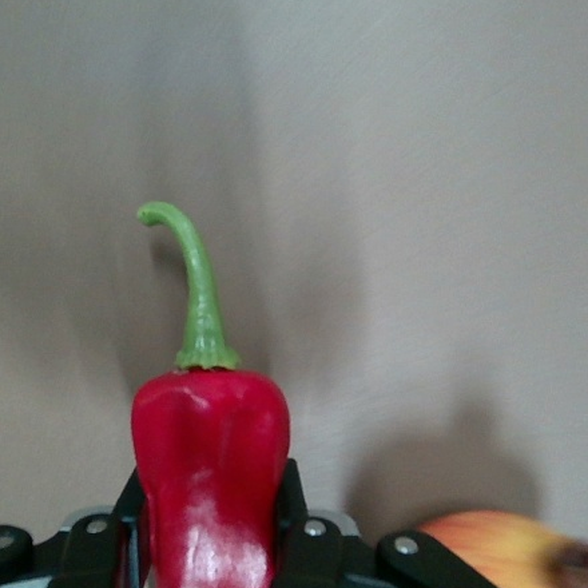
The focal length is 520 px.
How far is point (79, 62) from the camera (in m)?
0.16
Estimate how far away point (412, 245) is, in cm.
16.6
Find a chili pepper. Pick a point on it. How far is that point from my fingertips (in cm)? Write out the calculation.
Where the fingertips would meet: pixel (217, 508), depth ≈ 16.4 cm
Chili pepper: pixel (211, 421), depth ≈ 12.6 cm
Ahead = object depth - fingertip depth = 12.6 - 16.4 = -3.8 cm
Right of the fingertips ≈ 0.1 cm
Down from the fingertips ≈ -3.6 cm
Straight-line distance = sqrt(ahead^2 + right^2 + down^2) = sqrt((-3.8)^2 + 0.1^2 + (-3.6)^2) = 5.2 cm
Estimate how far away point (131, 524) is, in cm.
12.3
